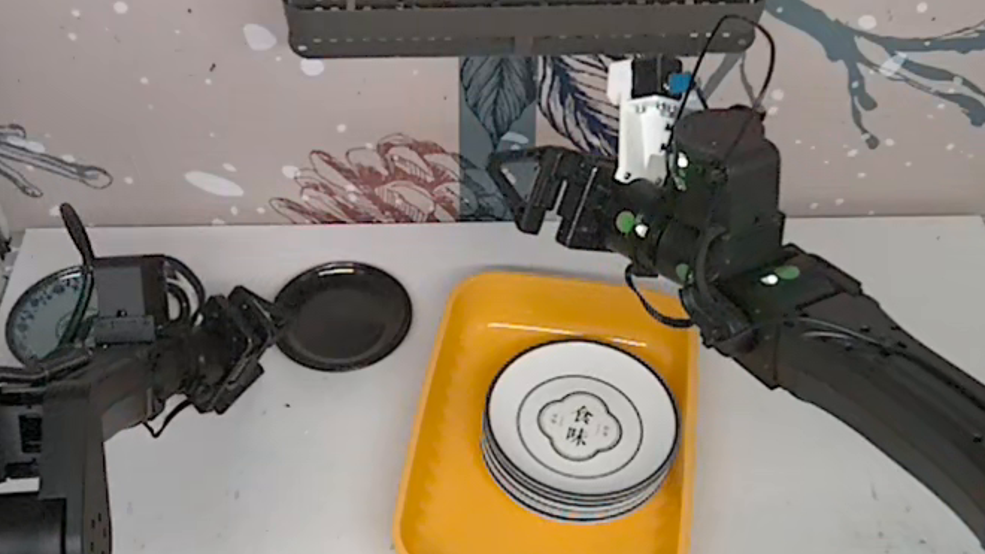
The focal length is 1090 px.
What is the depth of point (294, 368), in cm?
109.7
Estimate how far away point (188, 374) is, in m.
0.956
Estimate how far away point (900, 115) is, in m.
1.161
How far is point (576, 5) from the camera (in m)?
1.061
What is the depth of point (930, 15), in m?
1.074
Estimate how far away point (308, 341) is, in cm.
111.5
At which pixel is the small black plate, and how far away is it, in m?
(336, 315), 1.134 m
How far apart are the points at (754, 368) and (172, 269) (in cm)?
50.9
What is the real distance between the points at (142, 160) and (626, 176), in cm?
62.9
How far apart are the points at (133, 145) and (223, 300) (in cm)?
28.5
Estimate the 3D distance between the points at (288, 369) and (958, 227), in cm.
76.7
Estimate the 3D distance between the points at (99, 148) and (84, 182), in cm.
5.3
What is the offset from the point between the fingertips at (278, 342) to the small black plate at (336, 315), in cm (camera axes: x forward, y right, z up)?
4.0, 5.4, 2.7
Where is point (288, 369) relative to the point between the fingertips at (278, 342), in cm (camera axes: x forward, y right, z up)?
0.3, 1.0, -2.7
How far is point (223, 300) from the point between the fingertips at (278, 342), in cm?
10.5
